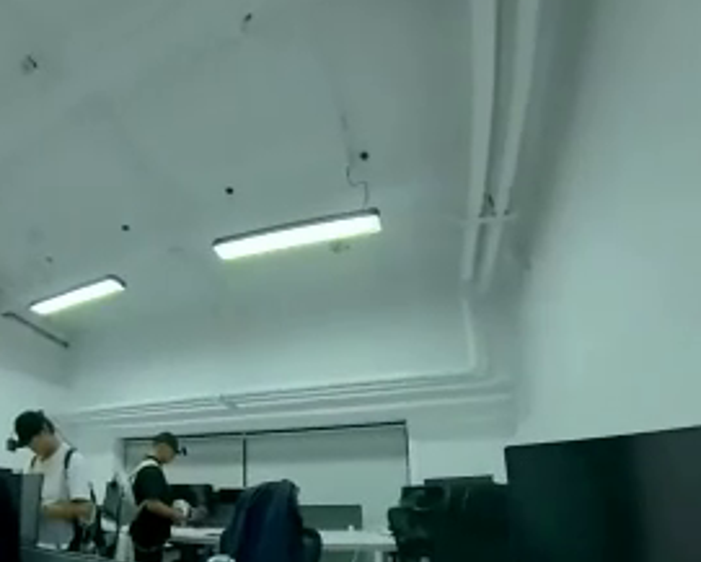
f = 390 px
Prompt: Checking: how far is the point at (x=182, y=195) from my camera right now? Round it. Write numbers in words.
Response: ten feet

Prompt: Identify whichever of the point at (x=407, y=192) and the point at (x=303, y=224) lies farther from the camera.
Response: the point at (x=407, y=192)

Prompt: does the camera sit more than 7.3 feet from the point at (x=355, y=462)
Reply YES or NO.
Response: YES

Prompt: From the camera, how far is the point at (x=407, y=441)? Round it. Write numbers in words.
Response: twelve feet

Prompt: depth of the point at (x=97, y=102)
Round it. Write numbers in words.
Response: eight feet

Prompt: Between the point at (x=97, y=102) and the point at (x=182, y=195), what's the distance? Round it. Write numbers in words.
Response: three feet

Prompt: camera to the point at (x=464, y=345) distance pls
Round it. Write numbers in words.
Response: twelve feet

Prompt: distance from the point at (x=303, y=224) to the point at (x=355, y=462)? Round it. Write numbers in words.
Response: eight feet

